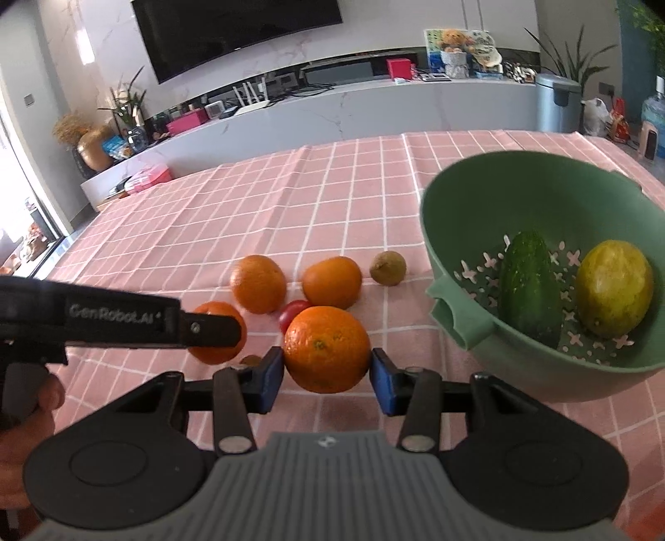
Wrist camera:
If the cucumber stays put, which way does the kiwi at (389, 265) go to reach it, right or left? right
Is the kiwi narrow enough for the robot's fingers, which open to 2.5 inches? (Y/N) Y
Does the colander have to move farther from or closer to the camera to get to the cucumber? closer
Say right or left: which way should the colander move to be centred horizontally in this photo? left
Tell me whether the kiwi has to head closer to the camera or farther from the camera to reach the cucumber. closer
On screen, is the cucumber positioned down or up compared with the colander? down
